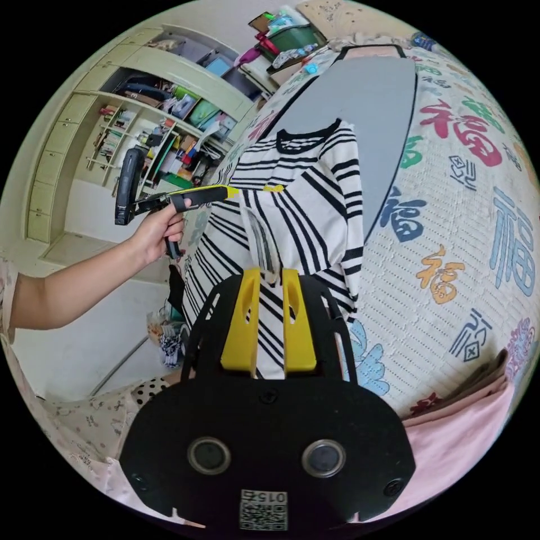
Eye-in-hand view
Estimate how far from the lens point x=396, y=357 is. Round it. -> approx. 0.2 m
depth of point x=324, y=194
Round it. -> approx. 0.3 m
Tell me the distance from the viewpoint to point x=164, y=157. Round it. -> approx. 2.0 m
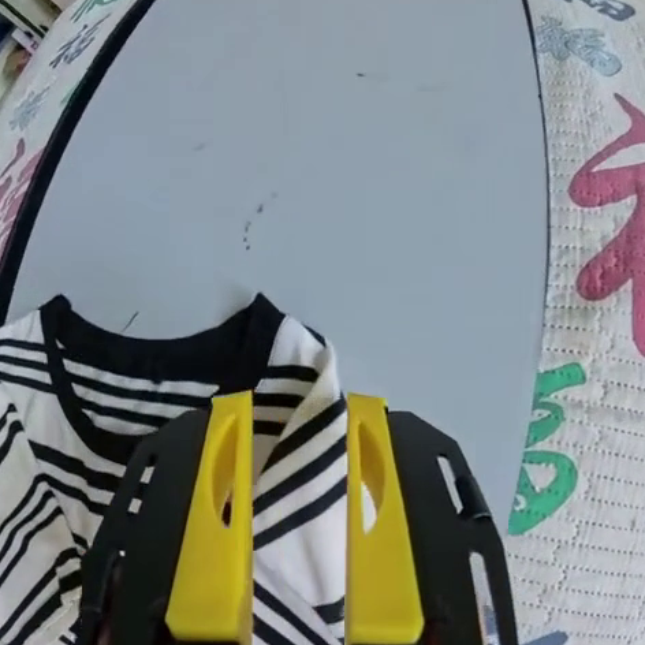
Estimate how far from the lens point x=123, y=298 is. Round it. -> approx. 0.3 m
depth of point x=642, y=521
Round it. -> approx. 0.2 m
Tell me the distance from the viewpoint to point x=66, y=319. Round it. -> approx. 0.4 m
